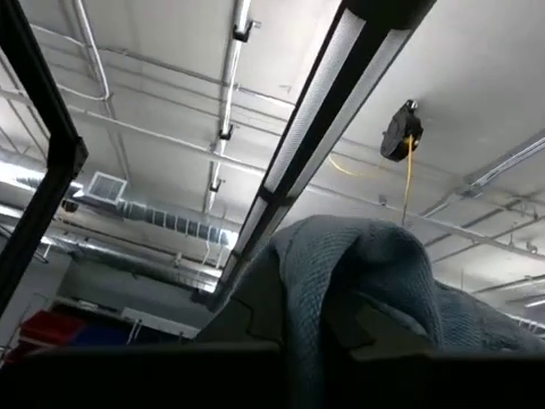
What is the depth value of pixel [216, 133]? The distance from the camera to pixel [216, 133] is 3.16m.
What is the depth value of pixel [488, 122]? The distance from the camera to pixel [488, 122] is 2.14m.
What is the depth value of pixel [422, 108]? The distance from the camera to pixel [422, 108] is 2.16m.
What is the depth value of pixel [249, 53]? The distance from the camera to pixel [249, 53] is 2.24m.
